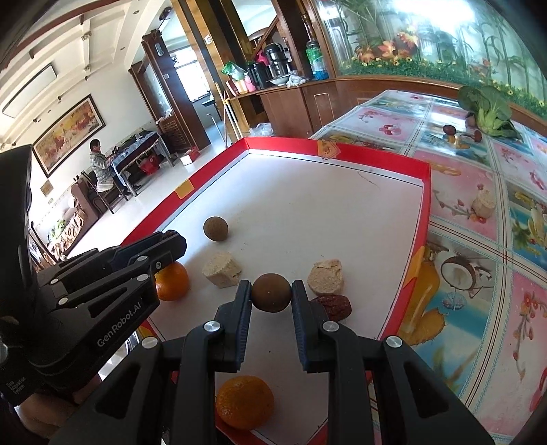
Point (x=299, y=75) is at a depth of 120.0 centimetres.
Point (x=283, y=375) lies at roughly 10.2 centimetres from the camera.
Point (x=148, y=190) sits 281.8 centimetres from the camera.
